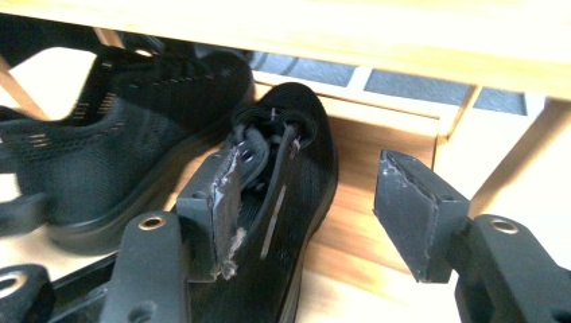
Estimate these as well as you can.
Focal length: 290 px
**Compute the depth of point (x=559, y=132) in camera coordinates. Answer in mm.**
Approximately 116 millimeters.

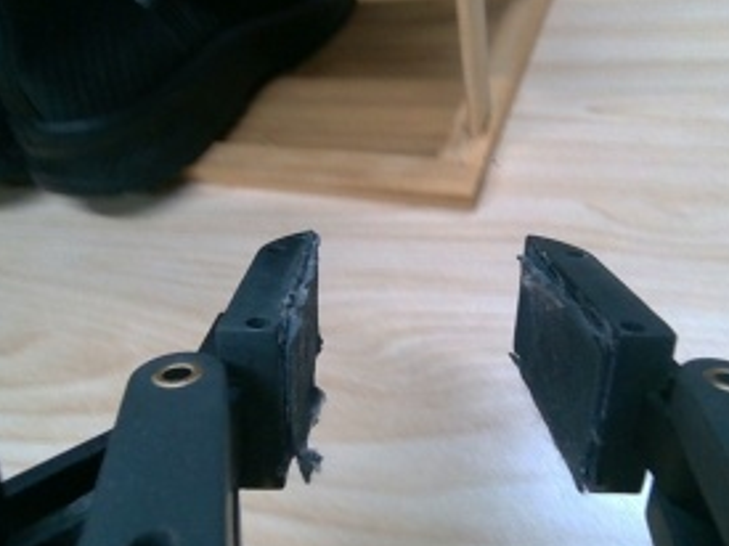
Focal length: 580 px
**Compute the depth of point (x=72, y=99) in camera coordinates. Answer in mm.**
Approximately 242 millimeters.

